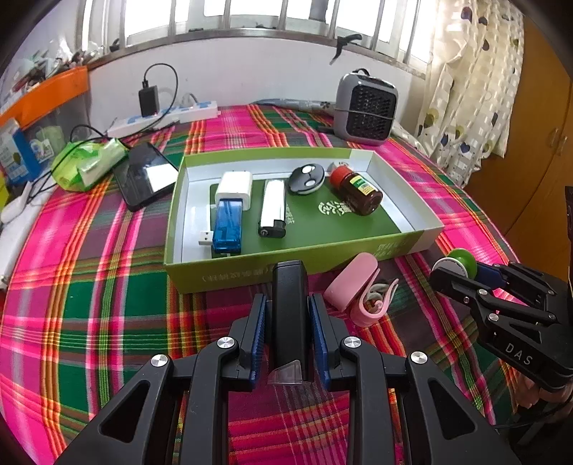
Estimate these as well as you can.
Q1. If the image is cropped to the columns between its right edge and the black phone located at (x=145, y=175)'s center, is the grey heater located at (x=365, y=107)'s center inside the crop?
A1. yes

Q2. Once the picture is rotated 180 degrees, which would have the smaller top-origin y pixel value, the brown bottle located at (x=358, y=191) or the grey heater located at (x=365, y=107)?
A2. the brown bottle

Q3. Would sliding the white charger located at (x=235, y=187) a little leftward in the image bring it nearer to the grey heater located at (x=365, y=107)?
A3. no

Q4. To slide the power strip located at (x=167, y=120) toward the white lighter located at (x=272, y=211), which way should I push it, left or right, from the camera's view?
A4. right

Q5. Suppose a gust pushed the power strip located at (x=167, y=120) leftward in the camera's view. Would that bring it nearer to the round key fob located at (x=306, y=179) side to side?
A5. no

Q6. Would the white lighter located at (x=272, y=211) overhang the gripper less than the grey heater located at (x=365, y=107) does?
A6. yes

